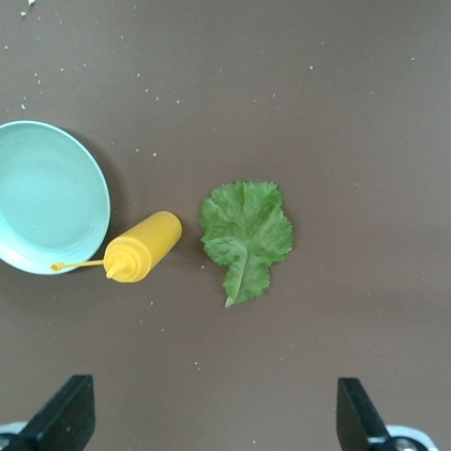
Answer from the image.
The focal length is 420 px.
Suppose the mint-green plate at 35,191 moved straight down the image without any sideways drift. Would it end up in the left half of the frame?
yes
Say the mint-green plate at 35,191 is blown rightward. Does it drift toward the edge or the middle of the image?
the middle
